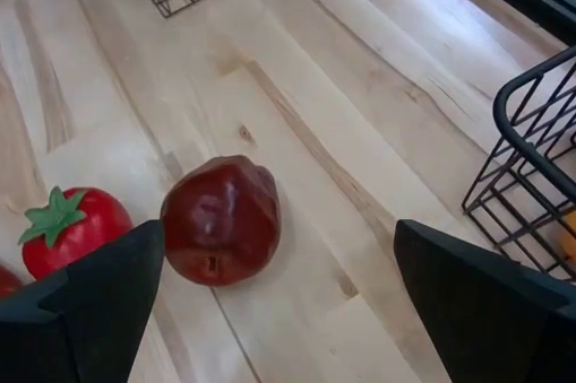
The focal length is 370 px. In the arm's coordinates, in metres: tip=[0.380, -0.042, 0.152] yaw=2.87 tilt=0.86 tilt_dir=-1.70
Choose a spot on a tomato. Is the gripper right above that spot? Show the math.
Tomato: at (83, 219)
Where the gripper would land: (308, 315)
Gap right in the image ~ -0.132 m
Gap up in the image ~ 0.049 m
Image right, in the arm's axes = (cos(yaw), sin(yaw)) = (cos(2.87), sin(2.87)) = (-0.963, 0.268)
Image up, in the arm's axes = (-sin(yaw), cos(yaw)) = (-0.268, -0.963)
Move = gap right * image right + gap up * image up = -0.132 * (-0.963, 0.268) + 0.049 * (-0.268, -0.963) = (0.114, -0.083) m
Target = tip + move = (0.380, -0.042) + (0.114, -0.083) = (0.494, -0.125) m
Length of the move = sqrt(0.114**2 + (-0.083)**2) = 0.141 m
Lined up (within 0.02 m)? 0.141 >= 0.02, so no
